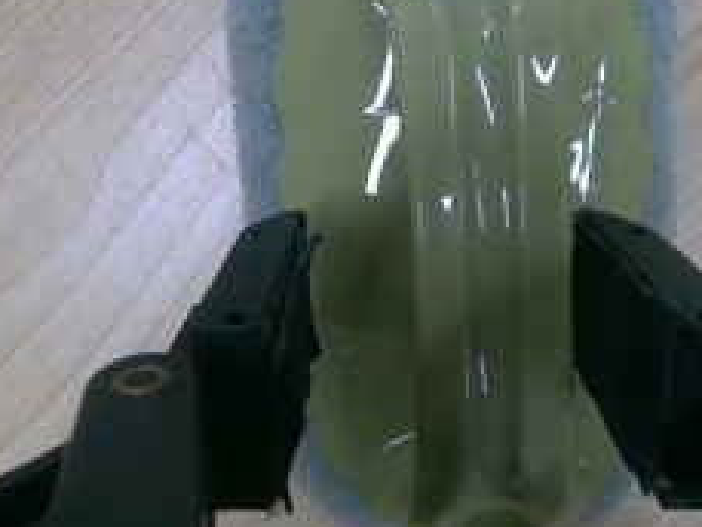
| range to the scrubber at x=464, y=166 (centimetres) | 8.9 |
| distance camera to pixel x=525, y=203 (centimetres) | 9.0 |
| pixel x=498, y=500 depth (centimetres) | 9.5 |
